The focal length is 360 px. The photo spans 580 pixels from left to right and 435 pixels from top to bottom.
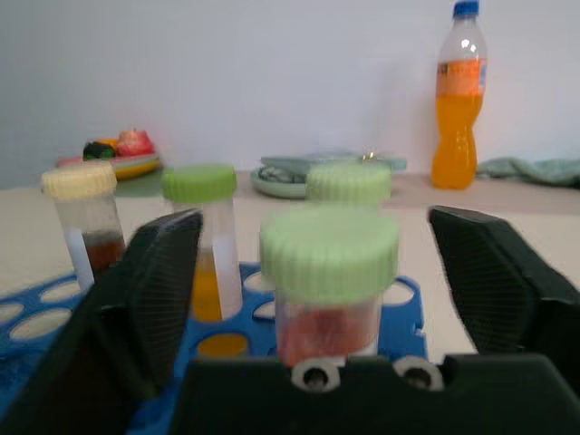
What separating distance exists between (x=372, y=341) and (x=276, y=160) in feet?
1.65

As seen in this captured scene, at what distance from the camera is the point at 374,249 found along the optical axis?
0.09m

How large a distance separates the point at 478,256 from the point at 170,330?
0.224ft

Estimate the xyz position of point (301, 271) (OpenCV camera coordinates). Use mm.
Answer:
(3, 13, 84)

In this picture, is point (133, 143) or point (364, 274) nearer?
point (364, 274)

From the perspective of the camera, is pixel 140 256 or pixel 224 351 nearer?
pixel 140 256

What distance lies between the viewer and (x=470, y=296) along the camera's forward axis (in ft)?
0.27

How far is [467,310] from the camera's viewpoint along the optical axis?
0.08 m

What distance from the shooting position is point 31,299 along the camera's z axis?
212 millimetres

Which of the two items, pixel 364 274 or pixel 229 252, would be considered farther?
pixel 229 252

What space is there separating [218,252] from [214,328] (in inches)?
1.54

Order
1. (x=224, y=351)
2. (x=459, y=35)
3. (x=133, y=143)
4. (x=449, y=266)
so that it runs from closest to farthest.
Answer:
1. (x=449, y=266)
2. (x=224, y=351)
3. (x=459, y=35)
4. (x=133, y=143)

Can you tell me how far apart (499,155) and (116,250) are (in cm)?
62.0

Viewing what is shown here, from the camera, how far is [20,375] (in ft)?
0.53

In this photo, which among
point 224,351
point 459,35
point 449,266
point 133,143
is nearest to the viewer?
point 449,266

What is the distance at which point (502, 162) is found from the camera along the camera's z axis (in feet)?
1.85

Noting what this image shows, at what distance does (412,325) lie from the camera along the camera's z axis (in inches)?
6.71

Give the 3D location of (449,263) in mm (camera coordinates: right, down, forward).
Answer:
(43, 12, 94)

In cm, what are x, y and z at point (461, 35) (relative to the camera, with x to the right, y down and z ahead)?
(23.7, -24.6, 48.1)

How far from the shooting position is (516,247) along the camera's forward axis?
0.233 ft

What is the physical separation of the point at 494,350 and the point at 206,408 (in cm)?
5.9

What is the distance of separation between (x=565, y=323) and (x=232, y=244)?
13.5 centimetres

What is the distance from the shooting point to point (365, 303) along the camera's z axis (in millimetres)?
94
